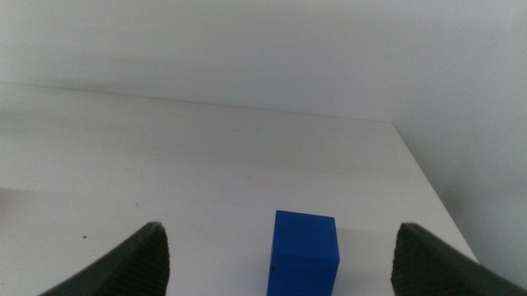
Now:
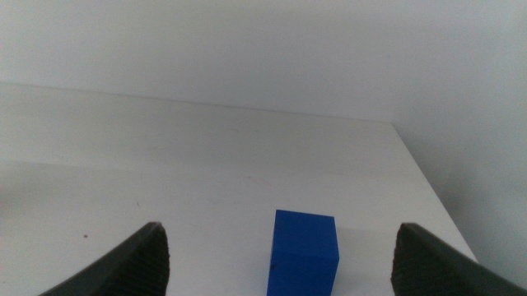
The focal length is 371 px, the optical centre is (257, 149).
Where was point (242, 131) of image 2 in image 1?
[242, 131]
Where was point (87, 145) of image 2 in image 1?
[86, 145]
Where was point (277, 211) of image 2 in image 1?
[278, 212]
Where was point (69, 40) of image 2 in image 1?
[68, 40]
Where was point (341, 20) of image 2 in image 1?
[341, 20]
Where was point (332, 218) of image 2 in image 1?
[332, 218]
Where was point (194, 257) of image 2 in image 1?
[194, 258]
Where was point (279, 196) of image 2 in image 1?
[279, 197]
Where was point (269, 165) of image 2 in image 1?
[269, 165]
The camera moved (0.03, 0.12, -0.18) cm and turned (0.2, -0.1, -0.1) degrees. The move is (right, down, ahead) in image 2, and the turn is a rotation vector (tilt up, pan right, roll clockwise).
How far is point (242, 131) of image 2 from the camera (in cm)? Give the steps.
Same point in image 1: (242, 131)
Lens distortion: small
Without the rotation = (242, 131) rotated by (-0.2, 0.1, 0.1) degrees = (243, 132)
Parallax in x = 243 - 242 = 1 px, too small to triangulate
Estimated depth ~ 56.4 cm
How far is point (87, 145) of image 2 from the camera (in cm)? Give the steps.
Same point in image 1: (86, 145)
Lens distortion: small
Without the rotation = (86, 145) rotated by (-0.2, 0.1, 0.1) degrees = (87, 146)
Parallax in y = 146 - 145 = 1 px, too small to triangulate
Estimated depth ~ 48.5 cm
